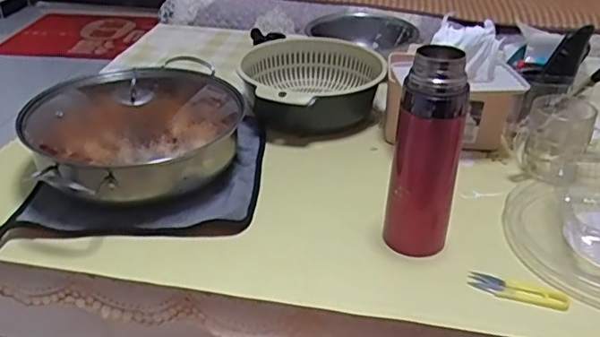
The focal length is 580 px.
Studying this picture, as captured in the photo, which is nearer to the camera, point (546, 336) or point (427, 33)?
point (546, 336)

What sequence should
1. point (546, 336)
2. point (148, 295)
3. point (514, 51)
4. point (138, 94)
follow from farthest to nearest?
1. point (514, 51)
2. point (138, 94)
3. point (148, 295)
4. point (546, 336)

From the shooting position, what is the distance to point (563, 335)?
0.527m

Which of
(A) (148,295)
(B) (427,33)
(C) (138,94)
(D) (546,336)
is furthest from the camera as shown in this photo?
(B) (427,33)

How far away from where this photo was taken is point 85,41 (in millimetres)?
2597

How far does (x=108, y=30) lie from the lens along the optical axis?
2722mm

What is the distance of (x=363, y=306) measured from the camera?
1.833 ft

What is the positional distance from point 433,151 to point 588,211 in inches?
10.08

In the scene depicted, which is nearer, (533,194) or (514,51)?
(533,194)

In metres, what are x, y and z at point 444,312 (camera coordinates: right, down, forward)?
(0.137, 0.136, 0.552)

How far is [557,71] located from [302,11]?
2.917 feet

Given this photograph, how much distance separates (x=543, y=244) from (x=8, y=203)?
606mm

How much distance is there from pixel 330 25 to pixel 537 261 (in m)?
0.621

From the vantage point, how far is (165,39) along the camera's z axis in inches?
45.13

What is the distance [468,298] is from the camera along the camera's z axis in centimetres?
57.5

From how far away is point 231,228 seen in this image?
66.5 centimetres

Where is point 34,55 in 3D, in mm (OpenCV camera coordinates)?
(-1180, -503, 2584)

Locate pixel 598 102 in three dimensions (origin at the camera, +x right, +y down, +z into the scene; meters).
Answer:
(0.504, -0.111, 0.981)

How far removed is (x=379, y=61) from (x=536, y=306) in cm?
47.0

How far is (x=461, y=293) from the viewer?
0.579m

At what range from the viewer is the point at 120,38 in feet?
8.759

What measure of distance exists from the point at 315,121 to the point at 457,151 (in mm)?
285
